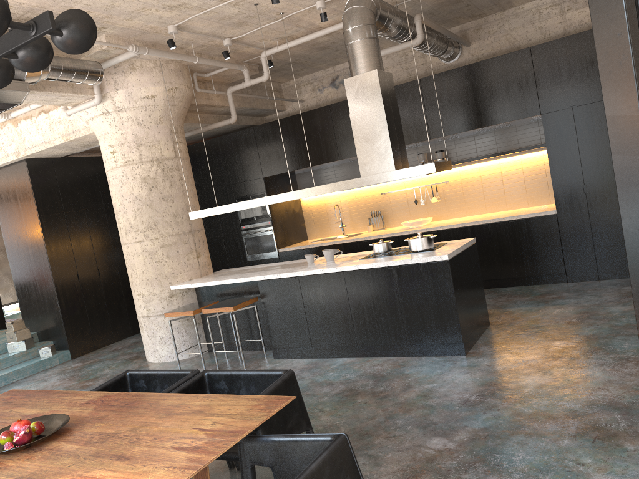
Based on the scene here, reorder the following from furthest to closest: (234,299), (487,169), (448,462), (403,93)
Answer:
(487,169) → (403,93) → (234,299) → (448,462)

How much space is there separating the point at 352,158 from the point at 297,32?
2161 mm

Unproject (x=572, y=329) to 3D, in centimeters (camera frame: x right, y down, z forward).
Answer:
(239, 85, 523)

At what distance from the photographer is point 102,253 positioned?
8.90 metres

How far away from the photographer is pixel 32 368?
770cm

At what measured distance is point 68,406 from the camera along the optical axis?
3.20m

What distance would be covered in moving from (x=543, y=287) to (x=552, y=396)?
11.4 feet

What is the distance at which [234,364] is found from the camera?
20.5ft

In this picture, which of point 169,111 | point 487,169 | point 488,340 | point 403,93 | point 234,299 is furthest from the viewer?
point 487,169

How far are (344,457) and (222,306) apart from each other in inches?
162

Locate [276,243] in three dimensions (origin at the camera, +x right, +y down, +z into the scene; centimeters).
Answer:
(-73, 7, 926)

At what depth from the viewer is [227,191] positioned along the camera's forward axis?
31.5 feet

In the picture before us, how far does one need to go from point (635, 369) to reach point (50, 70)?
5.68 meters

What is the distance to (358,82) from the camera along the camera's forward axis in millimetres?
5456

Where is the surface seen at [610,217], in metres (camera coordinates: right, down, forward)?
(3.55, -0.27, 6.75)

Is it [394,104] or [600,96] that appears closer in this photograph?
[394,104]

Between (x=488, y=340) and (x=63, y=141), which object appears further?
(x=63, y=141)

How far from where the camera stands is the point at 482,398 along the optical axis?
160 inches

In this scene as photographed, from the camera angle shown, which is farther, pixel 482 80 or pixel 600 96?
pixel 482 80

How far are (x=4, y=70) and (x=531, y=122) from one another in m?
7.06

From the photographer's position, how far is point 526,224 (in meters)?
7.24

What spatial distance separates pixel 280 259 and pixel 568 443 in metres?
6.46

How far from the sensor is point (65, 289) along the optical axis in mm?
8275
